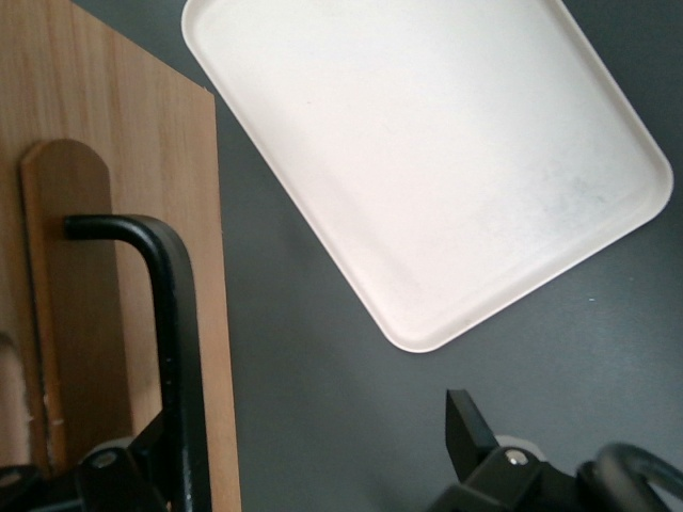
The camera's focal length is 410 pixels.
Operator: Straight-line distance, pixel x=345, y=47 to the cream tray at pixel x=427, y=161? Answer in centimetres.
Robot: 12.4 centimetres
Operator: Give the pixel coordinates of the rounded wooden mount.
Robot: x=67, y=308
Operator: Point to the dark bar handle, then give the depth in centimetres.
Robot: x=175, y=352, 10.8 centimetres
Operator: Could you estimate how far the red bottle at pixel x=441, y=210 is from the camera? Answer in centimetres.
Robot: Red bottle not visible
